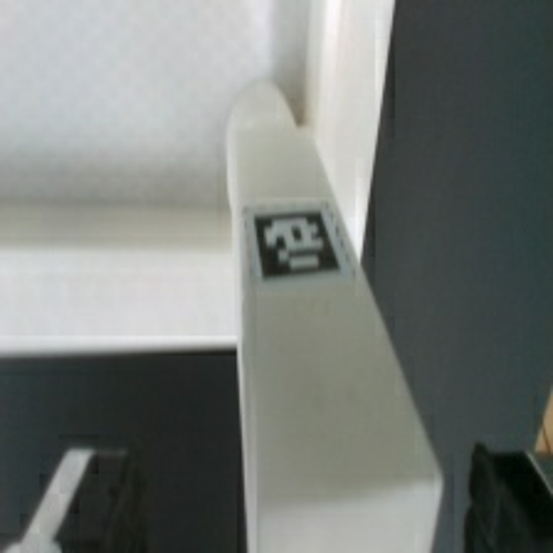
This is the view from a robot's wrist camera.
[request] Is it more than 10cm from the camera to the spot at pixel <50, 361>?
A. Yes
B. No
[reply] A
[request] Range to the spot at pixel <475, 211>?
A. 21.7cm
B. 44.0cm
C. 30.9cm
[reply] A
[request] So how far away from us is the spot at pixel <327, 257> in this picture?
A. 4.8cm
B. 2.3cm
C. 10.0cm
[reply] C
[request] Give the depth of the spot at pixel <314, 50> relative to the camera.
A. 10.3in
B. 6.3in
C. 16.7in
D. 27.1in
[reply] B
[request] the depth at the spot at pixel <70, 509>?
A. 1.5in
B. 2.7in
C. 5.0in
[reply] B
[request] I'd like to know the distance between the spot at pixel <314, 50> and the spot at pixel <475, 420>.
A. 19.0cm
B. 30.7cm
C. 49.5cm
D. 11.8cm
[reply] A
